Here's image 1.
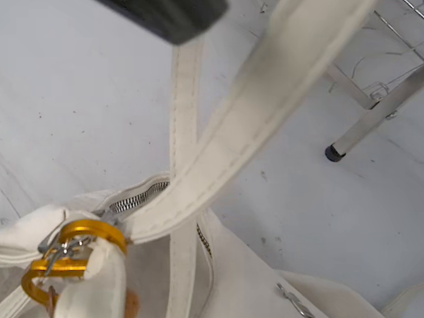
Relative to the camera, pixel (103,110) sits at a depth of 0.418m.
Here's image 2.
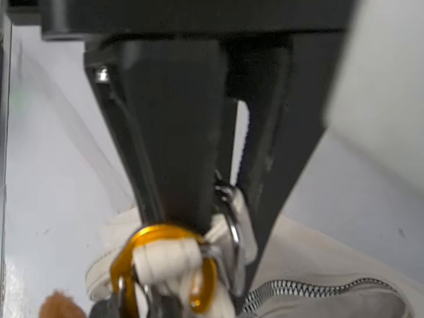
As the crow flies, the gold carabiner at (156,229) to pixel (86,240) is 0.295m.
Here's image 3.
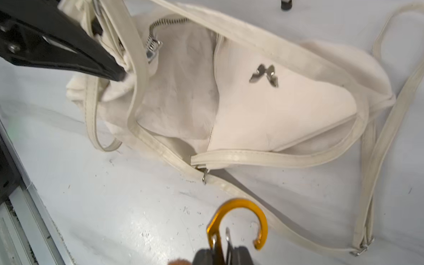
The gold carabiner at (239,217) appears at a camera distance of 0.272m.
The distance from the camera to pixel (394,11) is 0.294m.
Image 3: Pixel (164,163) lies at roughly 0.322m from the camera.
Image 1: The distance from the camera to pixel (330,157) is 0.452m.
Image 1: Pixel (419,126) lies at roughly 0.490m from the camera.
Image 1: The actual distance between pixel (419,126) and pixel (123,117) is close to 0.302m.
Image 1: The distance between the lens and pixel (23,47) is 0.424m.
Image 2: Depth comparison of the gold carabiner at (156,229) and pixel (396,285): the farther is pixel (396,285).
